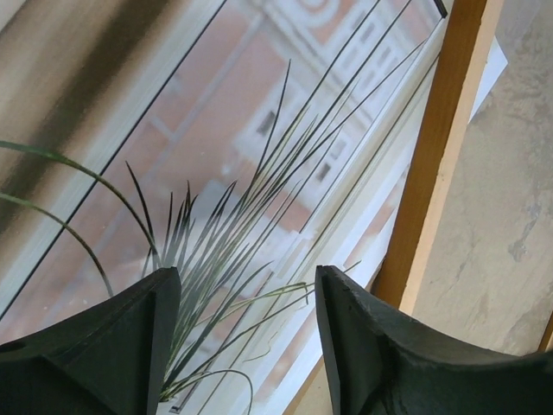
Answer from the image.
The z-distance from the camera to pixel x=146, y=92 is 14.2 cm.
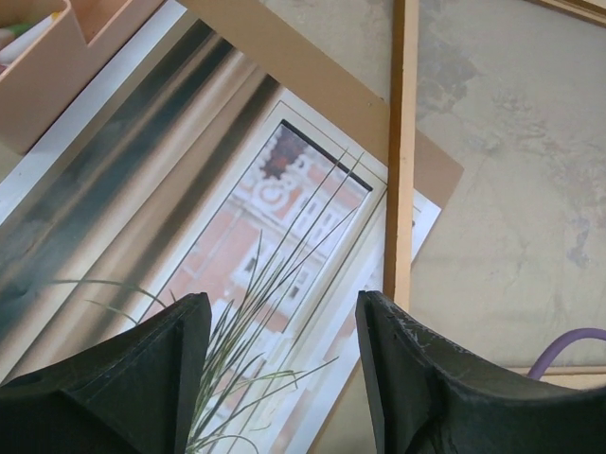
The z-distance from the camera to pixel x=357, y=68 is 37.7 cm.
